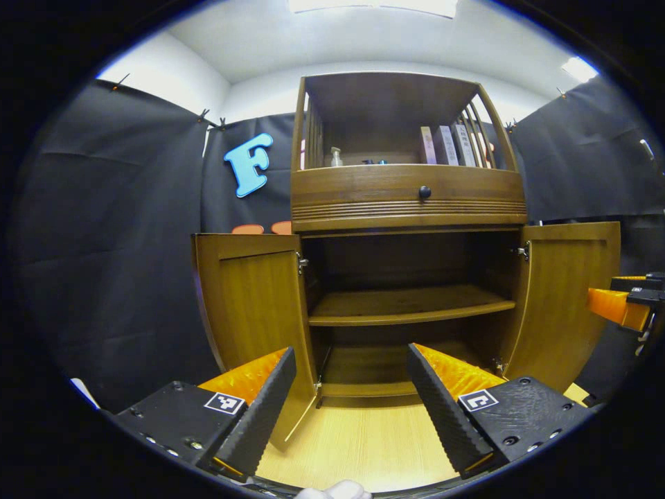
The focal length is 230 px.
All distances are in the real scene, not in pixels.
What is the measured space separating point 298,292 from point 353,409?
0.466 m

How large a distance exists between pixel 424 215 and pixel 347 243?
421 millimetres

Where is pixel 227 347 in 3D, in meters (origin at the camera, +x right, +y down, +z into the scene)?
(-0.125, 0.127, 0.214)

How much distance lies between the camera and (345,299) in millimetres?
652

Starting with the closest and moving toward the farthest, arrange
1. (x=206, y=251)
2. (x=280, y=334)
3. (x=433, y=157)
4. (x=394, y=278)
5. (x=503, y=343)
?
(x=206, y=251) < (x=280, y=334) < (x=503, y=343) < (x=433, y=157) < (x=394, y=278)

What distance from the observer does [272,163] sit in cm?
92.1

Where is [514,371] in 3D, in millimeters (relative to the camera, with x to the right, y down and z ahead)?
(460, 365, 339)

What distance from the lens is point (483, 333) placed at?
1.834ft

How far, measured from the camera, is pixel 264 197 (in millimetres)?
927

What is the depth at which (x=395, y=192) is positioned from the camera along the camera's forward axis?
41.6cm

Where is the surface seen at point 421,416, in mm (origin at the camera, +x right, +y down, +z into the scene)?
(237, 542, 420)

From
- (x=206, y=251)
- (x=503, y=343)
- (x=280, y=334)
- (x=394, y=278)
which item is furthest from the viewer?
(x=394, y=278)

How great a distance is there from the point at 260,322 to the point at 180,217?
78.0 cm

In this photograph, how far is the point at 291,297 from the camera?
16.07 inches

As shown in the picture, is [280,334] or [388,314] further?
[388,314]

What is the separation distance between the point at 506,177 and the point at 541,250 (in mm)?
209

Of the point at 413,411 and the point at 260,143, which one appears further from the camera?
the point at 260,143

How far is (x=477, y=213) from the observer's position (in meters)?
0.389

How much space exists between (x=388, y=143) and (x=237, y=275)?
0.798 metres

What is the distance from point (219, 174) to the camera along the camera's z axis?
930mm

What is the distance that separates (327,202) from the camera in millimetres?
437

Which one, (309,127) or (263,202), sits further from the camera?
(263,202)

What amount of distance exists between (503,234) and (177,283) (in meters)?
1.146
